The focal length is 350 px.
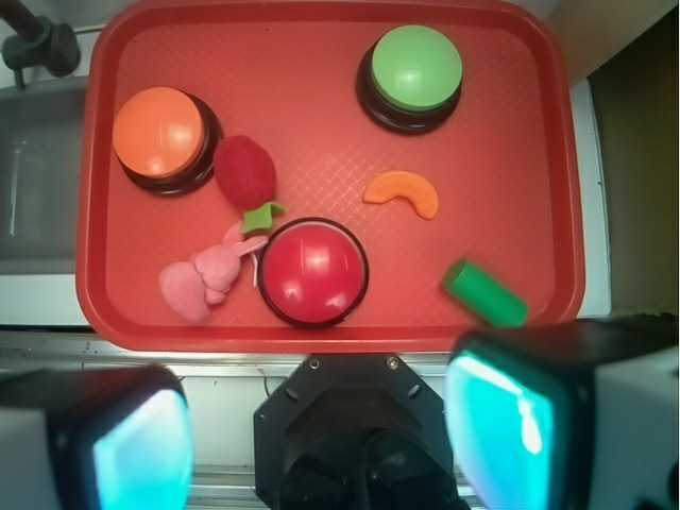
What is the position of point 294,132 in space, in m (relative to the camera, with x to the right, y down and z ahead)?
(-0.023, -0.105, 0.288)

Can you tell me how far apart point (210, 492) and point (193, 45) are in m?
0.37

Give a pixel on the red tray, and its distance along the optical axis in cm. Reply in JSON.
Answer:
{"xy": [320, 96], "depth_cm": 29.0}

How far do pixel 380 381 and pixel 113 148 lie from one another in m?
0.29

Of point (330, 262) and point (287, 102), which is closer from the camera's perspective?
point (330, 262)

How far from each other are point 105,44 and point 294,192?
20.5 centimetres

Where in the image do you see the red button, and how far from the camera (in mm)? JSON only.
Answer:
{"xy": [313, 267], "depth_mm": 243}

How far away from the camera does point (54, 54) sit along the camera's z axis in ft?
0.88

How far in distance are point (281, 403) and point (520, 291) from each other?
0.697 feet

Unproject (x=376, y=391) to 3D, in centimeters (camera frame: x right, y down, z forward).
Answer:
(3.9, 9.6, 25.5)

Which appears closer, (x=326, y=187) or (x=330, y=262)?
(x=330, y=262)

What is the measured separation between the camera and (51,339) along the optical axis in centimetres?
27.6

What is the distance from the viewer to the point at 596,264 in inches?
11.45

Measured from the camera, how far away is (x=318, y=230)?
25.1 centimetres

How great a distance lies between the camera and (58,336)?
27.6 centimetres

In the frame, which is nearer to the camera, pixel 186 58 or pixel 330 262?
pixel 330 262

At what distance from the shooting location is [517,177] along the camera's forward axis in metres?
0.29

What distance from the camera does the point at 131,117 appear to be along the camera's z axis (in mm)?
254

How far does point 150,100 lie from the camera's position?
25.5cm
